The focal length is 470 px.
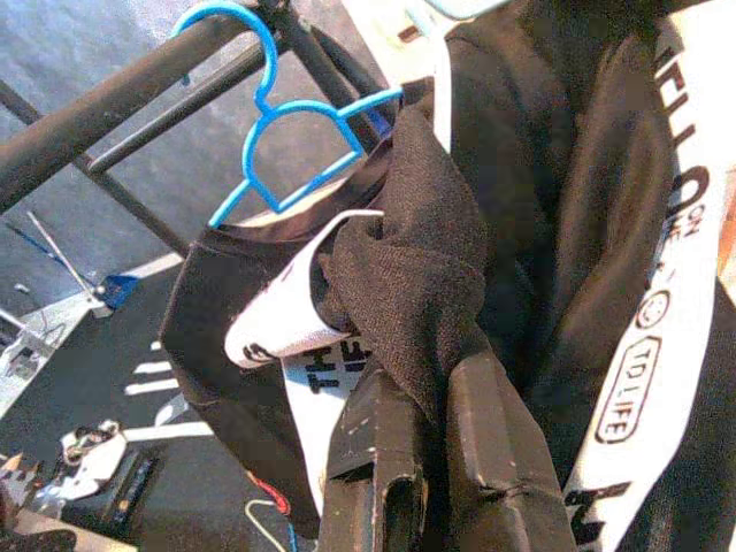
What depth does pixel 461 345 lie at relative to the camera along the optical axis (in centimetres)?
7.7

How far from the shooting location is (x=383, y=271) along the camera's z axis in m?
0.08

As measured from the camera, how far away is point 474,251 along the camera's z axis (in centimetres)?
8.6

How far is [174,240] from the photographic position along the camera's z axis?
1.841ft

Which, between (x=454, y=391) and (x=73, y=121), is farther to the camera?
(x=73, y=121)

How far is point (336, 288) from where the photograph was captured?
9.2 cm

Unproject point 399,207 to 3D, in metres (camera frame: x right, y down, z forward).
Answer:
(0.005, -0.013, 0.091)

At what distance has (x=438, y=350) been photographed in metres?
0.08

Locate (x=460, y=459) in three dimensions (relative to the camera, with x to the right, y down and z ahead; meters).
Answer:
(0.012, 0.025, 0.064)

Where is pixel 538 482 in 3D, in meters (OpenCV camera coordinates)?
(0.022, 0.027, 0.062)

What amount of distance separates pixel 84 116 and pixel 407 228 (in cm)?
21.2

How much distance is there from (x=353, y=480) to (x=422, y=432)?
0.040 ft

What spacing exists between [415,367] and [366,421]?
0.037ft

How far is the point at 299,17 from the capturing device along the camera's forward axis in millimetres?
321

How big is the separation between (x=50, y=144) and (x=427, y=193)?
20.8 cm

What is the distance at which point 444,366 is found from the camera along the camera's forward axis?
0.248ft

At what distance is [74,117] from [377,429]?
0.759 ft

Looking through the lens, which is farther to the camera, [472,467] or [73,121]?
[73,121]

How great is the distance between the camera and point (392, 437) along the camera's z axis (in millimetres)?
66
